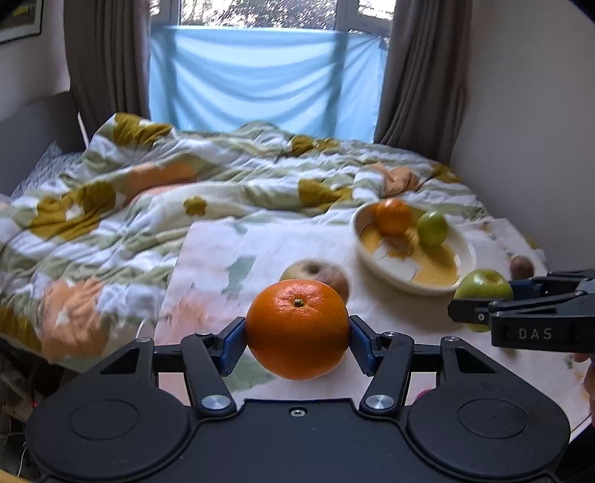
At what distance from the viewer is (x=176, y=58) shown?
3.592 feet

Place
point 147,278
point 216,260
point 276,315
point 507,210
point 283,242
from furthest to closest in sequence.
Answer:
point 507,210, point 147,278, point 283,242, point 216,260, point 276,315

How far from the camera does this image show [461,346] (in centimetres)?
8.5

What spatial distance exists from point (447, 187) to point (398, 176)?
0.774 feet

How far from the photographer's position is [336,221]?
2.192 ft

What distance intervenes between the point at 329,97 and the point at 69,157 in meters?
1.373

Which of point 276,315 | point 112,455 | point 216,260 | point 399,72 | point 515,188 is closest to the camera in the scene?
point 112,455

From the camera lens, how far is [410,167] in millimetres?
1055

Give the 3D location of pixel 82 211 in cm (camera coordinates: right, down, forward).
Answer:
(-68.0, -15.1, 67.3)

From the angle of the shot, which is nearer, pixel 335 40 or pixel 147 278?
pixel 147 278

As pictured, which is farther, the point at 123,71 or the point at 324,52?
the point at 324,52

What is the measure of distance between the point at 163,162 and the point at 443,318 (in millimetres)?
871

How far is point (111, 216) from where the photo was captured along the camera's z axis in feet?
2.365

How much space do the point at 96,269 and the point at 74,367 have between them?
25.3 cm

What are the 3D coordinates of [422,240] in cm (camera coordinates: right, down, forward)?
(19.0, -2.8, 39.3)

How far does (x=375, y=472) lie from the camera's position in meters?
0.040

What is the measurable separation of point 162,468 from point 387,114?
1609 millimetres

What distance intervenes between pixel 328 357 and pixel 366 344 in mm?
24

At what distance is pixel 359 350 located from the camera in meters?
0.113

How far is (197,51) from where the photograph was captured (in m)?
1.092

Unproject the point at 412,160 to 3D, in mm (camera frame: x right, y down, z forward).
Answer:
(539, -466, 1171)

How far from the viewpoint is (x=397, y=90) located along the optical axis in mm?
1205
